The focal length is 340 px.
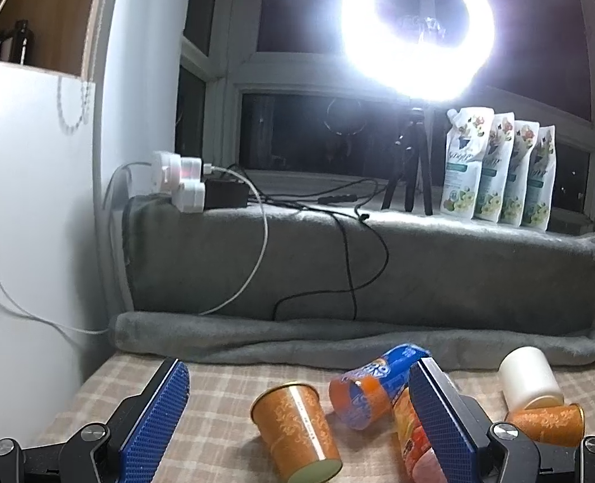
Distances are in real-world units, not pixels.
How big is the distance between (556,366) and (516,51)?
49.43 inches

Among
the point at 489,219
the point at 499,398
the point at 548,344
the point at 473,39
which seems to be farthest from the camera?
the point at 489,219

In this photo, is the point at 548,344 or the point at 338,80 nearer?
the point at 548,344

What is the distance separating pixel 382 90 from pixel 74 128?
3.342ft

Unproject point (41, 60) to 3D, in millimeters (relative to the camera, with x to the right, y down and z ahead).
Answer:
(-406, -303, 379)

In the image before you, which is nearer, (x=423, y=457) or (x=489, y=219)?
(x=423, y=457)

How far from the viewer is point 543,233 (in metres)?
0.475

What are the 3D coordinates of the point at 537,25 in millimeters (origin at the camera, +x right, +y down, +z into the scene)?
(1018, -961, 988)

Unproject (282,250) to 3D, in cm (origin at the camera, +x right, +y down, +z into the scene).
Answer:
(-2.0, 1.2, 45.6)

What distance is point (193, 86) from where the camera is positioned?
39.14 inches

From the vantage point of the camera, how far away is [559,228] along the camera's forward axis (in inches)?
46.73

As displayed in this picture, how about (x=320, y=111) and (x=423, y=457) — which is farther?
(x=320, y=111)

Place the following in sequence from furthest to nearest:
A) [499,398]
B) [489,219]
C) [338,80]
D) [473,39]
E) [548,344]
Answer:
[338,80] → [489,219] → [473,39] → [548,344] → [499,398]

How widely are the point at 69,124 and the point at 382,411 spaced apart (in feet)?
1.705

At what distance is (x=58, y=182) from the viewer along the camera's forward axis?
36.7cm

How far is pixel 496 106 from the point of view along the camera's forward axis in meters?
1.091

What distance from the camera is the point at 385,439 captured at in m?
0.313

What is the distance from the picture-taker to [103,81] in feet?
1.370

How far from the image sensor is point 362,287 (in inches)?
18.17

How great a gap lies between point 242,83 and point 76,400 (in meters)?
1.090

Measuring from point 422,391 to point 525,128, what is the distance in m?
0.698

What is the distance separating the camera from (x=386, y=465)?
276 mm

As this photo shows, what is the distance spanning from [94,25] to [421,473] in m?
0.686
